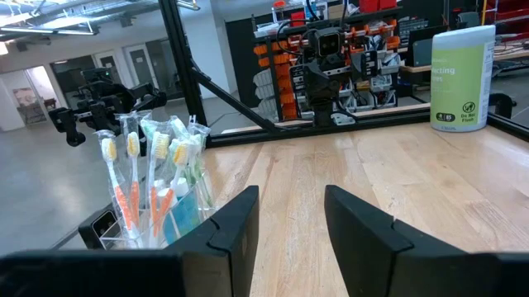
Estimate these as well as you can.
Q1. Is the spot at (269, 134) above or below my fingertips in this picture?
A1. above

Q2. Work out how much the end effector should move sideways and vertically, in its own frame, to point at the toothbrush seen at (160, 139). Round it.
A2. left by 13 cm, down by 4 cm

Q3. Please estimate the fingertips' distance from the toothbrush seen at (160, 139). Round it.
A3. 24 cm

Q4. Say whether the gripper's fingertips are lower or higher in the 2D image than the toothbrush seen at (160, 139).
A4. lower

